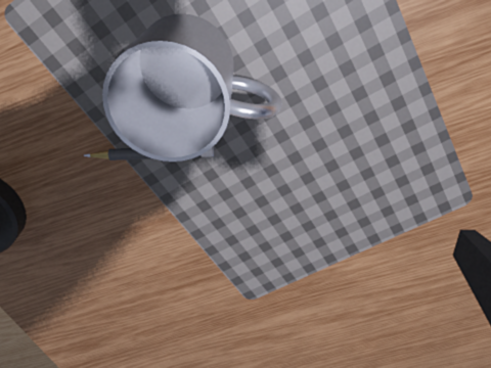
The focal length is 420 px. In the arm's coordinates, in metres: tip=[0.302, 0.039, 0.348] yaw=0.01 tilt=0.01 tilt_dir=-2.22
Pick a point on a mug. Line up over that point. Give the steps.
Mug: at (178, 90)
Going straight down, the gripper lands at: (234, 14)
Gap right in the picture ≈ -0.048 m
Gap up in the picture ≈ -0.058 m
Picture right, in the arm's axes = (cos(yaw), sin(yaw)) = (cos(0.01), sin(0.01)) = (1.000, 0.010)
Picture up, in the arm's axes = (-sin(yaw), cos(yaw)) = (-0.010, 1.000)
Move = gap right · picture right + gap up · picture up = -0.048 · (1.000, 0.010) + (-0.058) · (-0.010, 1.000) = (-0.047, -0.058) m
Target = tip + move = (0.302, 0.039) + (-0.047, -0.058) = (0.255, -0.019) m
Distance to move = √((-0.047)² + (-0.058)²) = 0.075 m
Lined up before moving (within 0.02 m)? 0.075 ≥ 0.02, so no
